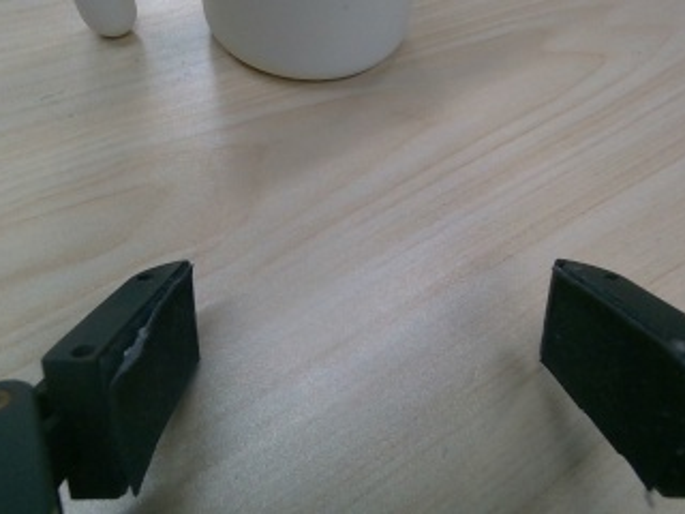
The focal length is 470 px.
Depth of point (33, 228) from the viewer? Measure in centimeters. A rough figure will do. Roughly 11 cm.
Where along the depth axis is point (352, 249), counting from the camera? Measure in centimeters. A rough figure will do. Roughly 12 cm.
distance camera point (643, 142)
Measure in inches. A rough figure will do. Roughly 6 in.
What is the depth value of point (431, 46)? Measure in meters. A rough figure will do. Roughly 0.17 m.
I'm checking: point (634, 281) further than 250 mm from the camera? No.
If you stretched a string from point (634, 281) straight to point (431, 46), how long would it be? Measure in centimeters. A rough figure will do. Roughly 10 cm.
